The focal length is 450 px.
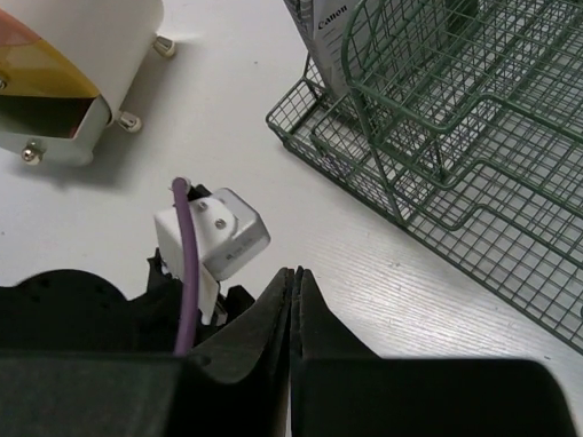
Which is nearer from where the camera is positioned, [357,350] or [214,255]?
[357,350]

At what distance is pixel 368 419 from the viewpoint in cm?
3.0

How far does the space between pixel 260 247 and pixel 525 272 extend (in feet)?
0.768

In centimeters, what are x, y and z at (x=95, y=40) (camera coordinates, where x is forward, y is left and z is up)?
(49.2, 20.9, 19.0)

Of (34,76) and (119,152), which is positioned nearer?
(34,76)

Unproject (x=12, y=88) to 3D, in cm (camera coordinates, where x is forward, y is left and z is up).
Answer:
(54.0, 32.5, 15.1)

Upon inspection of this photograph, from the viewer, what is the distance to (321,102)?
0.508m

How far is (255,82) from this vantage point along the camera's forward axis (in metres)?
0.565

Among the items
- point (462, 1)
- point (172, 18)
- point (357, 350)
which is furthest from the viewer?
point (172, 18)

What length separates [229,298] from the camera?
0.934ft

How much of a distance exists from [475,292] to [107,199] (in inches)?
17.59

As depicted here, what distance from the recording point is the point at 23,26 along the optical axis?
0.431 metres

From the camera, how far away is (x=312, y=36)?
387 mm

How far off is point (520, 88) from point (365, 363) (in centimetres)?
47.3

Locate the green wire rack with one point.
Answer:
(487, 236)

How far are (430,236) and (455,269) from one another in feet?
0.124

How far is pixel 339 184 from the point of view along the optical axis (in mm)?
462

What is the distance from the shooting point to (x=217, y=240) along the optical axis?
0.249 metres
